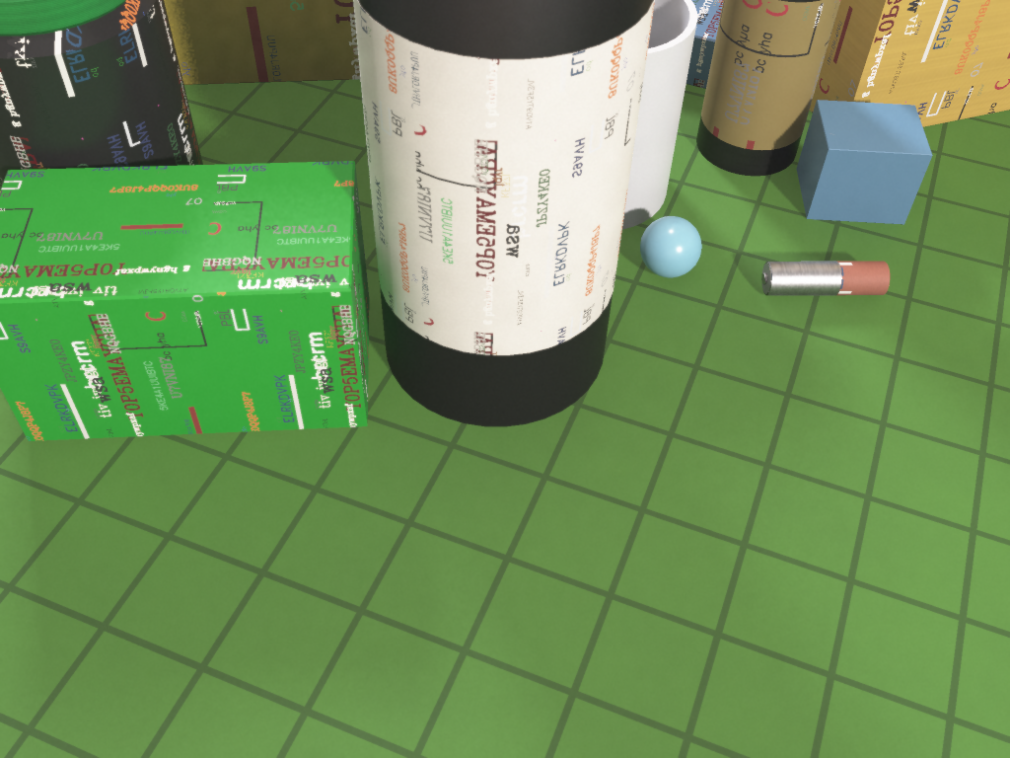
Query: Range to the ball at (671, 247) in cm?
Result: 42.7 centimeters
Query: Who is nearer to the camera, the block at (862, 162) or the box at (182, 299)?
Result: the box
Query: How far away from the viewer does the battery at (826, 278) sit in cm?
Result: 43.0 centimeters
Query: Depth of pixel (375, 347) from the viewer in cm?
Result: 41.5 centimeters
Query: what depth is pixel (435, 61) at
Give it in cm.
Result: 27.8 centimeters
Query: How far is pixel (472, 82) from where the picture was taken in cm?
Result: 27.9 centimeters
